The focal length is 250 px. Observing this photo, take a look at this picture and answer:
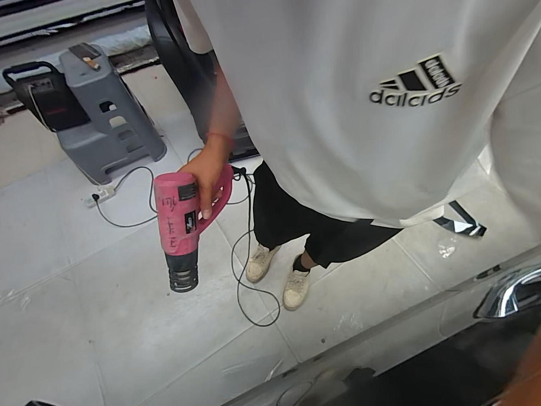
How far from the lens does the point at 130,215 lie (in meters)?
1.47

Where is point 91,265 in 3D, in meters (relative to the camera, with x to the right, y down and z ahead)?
(-0.955, 0.336, 1.341)

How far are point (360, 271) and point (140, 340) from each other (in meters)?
1.12

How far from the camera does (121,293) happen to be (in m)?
1.27

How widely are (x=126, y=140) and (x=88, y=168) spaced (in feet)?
0.84

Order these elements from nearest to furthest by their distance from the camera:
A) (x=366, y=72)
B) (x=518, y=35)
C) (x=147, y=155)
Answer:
(x=518, y=35)
(x=366, y=72)
(x=147, y=155)

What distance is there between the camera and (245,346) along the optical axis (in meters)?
1.12

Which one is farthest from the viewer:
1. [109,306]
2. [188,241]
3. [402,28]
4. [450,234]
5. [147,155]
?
[147,155]

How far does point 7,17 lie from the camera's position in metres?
1.56

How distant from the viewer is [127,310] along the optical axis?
123.1 centimetres

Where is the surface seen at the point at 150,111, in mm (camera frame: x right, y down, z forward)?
(-862, -655, 1800)

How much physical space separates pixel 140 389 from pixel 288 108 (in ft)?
4.31

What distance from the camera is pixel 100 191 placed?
57.52 inches

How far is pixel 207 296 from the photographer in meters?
1.28

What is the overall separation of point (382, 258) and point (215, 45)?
4.474 ft

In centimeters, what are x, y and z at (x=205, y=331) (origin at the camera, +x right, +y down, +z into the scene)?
(-30.9, 61.4, 119.7)

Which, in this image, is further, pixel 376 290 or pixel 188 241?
pixel 376 290

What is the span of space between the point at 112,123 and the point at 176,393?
130.9 centimetres

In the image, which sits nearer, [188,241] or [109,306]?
[188,241]

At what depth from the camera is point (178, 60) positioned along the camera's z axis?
1080 mm

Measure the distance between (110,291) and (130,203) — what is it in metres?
0.50

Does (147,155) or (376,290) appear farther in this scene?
(147,155)

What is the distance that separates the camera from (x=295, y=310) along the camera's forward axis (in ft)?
4.03
